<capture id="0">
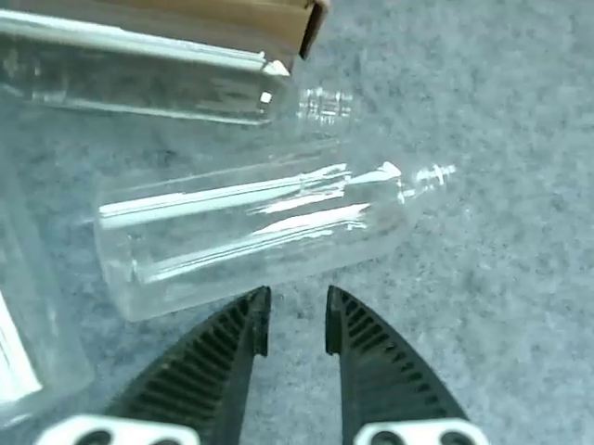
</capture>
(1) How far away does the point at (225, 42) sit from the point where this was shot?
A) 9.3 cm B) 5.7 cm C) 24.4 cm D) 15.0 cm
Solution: D)
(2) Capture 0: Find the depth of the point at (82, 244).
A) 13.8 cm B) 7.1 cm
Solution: A)
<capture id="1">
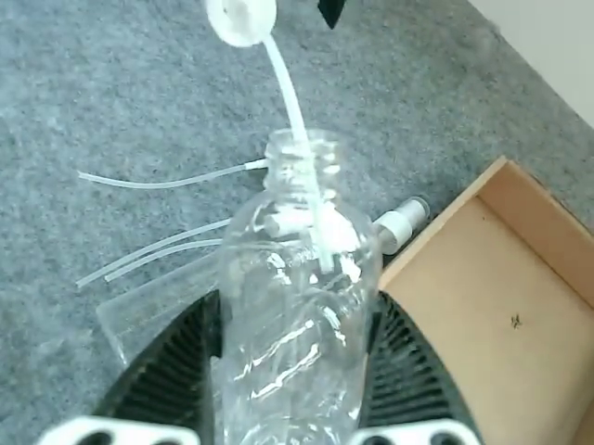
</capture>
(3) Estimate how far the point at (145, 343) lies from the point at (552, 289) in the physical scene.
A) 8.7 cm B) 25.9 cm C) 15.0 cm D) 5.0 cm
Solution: B)
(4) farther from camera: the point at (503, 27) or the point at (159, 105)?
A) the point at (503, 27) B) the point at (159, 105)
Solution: A)
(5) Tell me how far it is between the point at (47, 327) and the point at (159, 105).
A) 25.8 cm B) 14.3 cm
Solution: B)
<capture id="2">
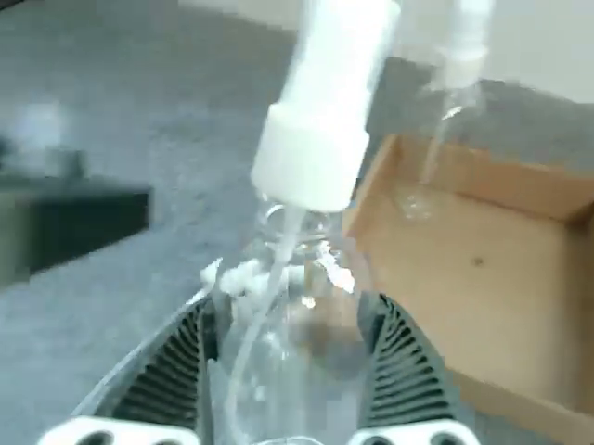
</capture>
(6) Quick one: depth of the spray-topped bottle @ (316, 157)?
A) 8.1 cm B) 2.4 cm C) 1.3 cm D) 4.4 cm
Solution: A)
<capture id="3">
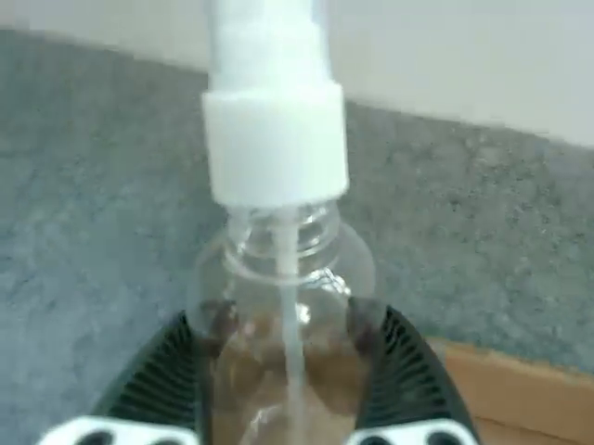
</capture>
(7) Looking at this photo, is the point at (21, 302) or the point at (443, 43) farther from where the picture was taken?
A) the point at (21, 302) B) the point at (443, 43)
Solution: B)
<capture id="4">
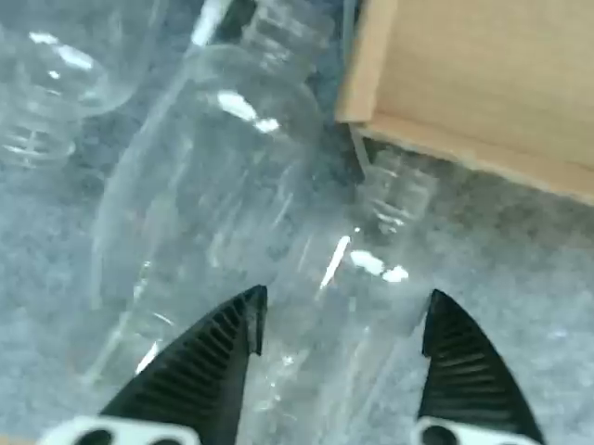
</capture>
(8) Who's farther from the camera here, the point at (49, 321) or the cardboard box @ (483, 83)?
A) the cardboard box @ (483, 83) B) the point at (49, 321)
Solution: B)
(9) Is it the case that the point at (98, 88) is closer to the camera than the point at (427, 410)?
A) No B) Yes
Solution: A)
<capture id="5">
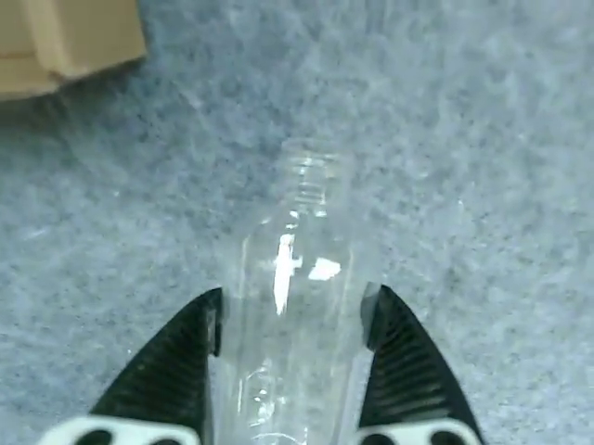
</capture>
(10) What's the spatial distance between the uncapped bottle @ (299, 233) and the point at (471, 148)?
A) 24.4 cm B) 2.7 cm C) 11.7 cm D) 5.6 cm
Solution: D)
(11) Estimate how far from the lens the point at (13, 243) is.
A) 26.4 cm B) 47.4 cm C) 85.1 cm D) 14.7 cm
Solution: D)
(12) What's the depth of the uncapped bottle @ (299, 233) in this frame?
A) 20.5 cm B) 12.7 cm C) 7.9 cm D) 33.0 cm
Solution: B)
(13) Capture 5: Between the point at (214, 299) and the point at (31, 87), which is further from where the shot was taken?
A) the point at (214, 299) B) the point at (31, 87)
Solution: A)
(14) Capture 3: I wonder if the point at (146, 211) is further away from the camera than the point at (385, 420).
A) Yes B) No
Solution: A)
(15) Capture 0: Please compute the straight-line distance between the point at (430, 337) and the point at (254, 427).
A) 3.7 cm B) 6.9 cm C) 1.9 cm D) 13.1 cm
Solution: B)
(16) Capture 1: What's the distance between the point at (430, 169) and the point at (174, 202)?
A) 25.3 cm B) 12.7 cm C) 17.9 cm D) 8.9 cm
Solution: C)
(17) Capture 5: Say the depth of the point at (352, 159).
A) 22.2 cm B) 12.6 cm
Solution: B)
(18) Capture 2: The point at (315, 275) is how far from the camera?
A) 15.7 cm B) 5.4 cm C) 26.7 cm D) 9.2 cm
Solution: D)
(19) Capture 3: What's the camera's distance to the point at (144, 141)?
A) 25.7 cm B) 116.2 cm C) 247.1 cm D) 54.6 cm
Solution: A)
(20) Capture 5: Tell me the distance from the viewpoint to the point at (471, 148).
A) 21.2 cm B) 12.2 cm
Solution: B)
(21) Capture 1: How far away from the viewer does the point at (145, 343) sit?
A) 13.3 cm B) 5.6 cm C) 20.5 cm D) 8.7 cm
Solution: C)
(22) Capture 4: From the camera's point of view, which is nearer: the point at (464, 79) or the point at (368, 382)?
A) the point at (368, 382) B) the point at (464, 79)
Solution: B)
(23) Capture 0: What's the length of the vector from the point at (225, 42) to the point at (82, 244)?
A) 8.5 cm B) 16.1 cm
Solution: A)
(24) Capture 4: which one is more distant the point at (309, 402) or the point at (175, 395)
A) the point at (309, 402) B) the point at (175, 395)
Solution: A)
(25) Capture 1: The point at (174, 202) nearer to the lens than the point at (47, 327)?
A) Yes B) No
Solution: B)
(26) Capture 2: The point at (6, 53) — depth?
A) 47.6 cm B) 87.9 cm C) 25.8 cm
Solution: A)
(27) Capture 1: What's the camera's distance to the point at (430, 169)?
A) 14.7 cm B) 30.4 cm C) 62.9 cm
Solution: B)
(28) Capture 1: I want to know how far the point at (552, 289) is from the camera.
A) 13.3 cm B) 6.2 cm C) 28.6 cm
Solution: C)
